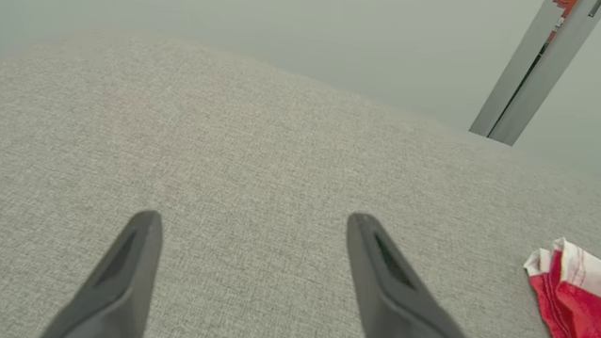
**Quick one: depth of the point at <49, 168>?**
~25 cm

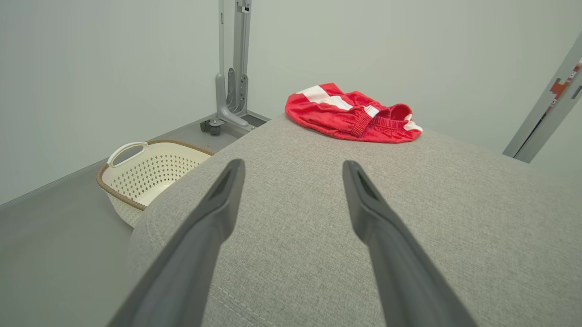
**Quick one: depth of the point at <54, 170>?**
~59 cm

